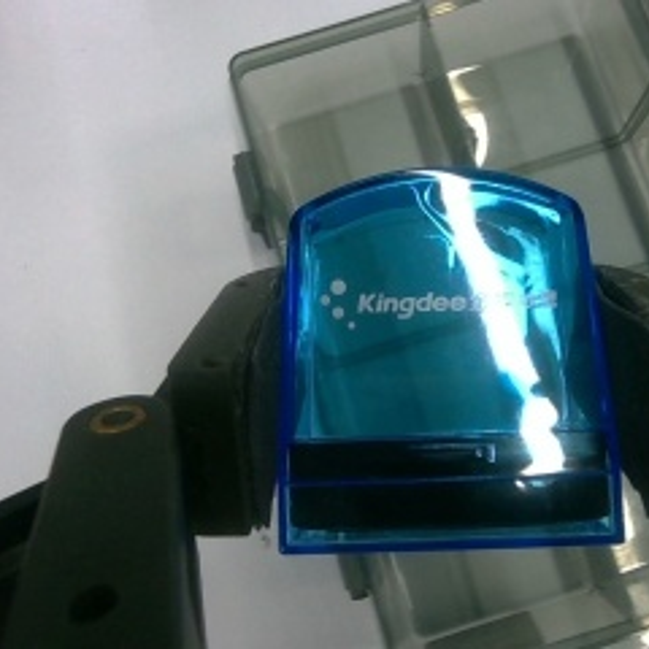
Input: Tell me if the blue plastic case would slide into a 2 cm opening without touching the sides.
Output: No
